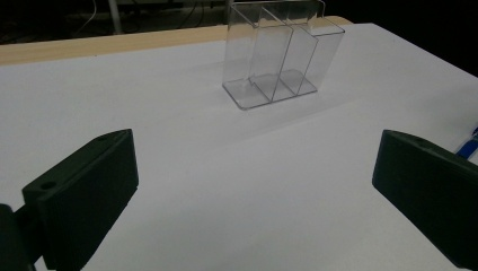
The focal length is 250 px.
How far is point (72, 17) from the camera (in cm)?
150.1
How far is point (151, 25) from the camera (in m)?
1.741
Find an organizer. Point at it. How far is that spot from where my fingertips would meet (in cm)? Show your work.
Where the fingertips would meet: pixel (260, 140), depth ~ 11.2 cm
Organizer: pixel (283, 42), depth ~ 25.2 cm
Ahead = object depth - fingertip depth = 25.2 - 11.2 = 14.0 cm
Right of the fingertips ~ 3.6 cm
Down from the fingertips ~ -9.8 cm
Total distance = sqrt(ahead**2 + right**2 + down**2) = sqrt(14.0**2 + 3.6**2 + (-9.8)**2) = 17.5 cm
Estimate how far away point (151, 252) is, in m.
0.175
